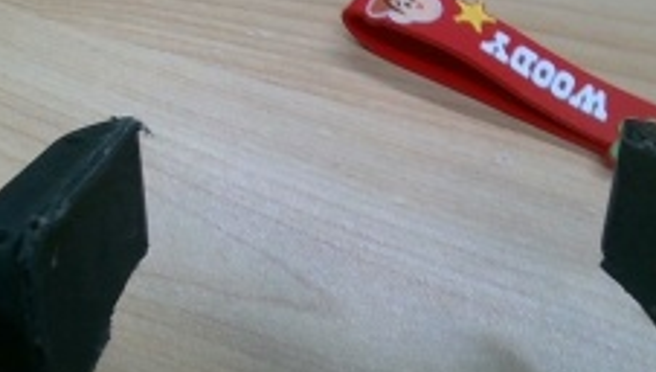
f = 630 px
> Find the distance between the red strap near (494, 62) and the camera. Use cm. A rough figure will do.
15
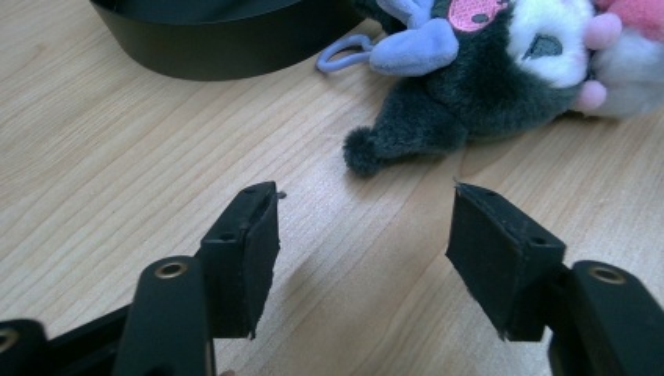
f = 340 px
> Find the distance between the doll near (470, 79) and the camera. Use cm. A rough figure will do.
11
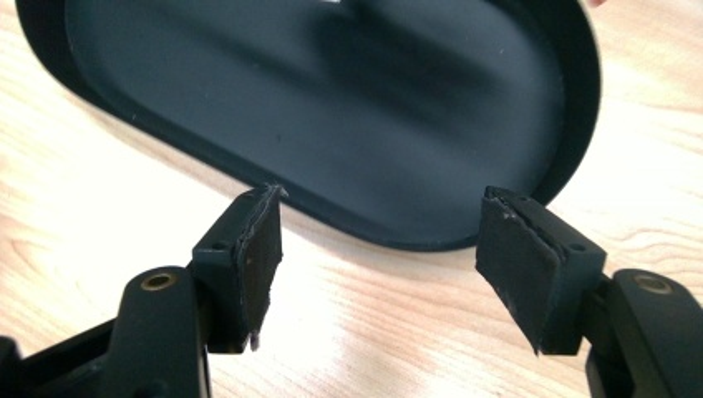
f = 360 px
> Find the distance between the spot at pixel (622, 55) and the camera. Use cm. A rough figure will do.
18
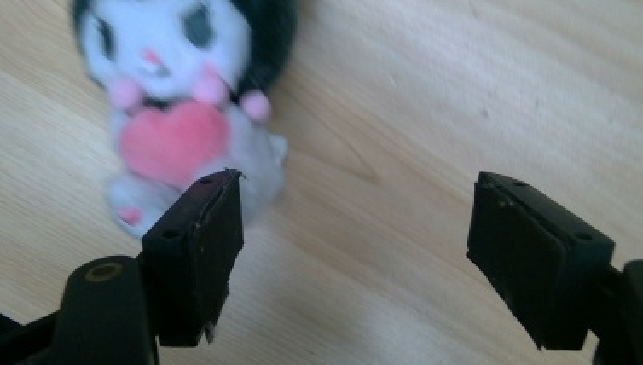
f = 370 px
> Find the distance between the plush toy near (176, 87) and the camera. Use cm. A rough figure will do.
11
